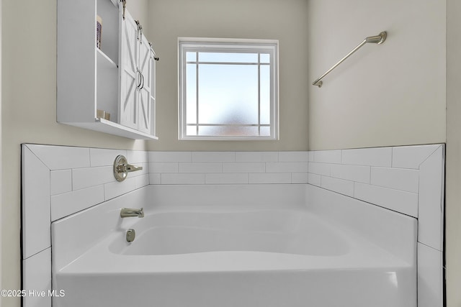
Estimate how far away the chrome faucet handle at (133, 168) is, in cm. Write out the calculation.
Endpoints: (125, 169), (142, 167)
Real size ≈ 10.3 cm
Size in pixels = √((142 − 125)² + (169 − 167)²) = 17 px
Focal length ≈ 250 px
Depth = focal length × real size / size in pixels = 250 × 10.3 / 17 = 151.5 cm
